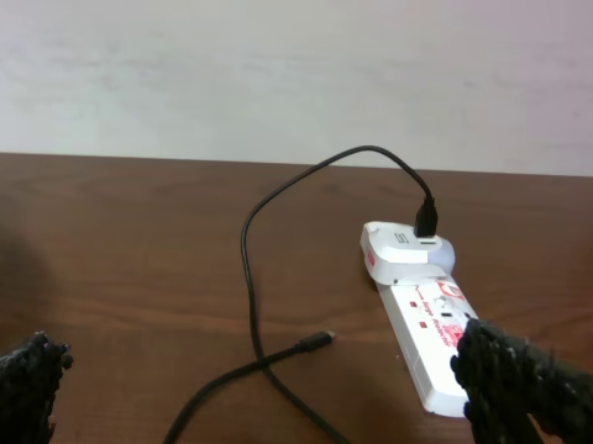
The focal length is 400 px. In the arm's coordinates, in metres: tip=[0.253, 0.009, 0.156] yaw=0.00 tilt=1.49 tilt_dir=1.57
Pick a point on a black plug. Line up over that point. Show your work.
Black plug: at (426, 220)
Where the gripper would land: below the picture
Error right in the picture ≈ 0.152 m
Error up in the picture ≈ 0.229 m
Picture right, in the arm's axes = (cos(yaw), sin(yaw)) = (cos(0.00), sin(0.00)) = (1.000, 0.000)
Picture up, in the arm's axes = (-sin(yaw), cos(yaw)) = (0.000, 1.000)
Move = error right · picture right + error up · picture up = 0.152 · (1.000, 0.000) + 0.229 · (0.000, 1.000) = (0.152, 0.229) m
Goal = tip + move = (0.253, 0.009) + (0.152, 0.229) = (0.405, 0.238) m
Distance to move = √(0.152² + 0.229²) = 0.275 m
Lined up to begin with (within 0.02 m)? 0.275 ≥ 0.02, so no
